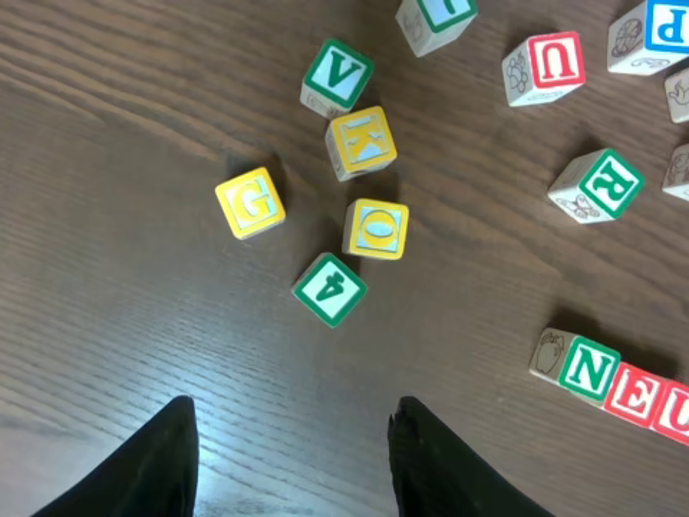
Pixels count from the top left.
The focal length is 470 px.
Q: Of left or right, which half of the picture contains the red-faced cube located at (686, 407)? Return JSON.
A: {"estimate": "right"}
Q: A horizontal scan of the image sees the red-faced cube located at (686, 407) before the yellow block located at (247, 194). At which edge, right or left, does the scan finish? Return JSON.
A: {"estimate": "left"}
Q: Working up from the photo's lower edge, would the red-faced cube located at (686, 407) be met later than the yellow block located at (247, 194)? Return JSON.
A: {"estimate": "no"}
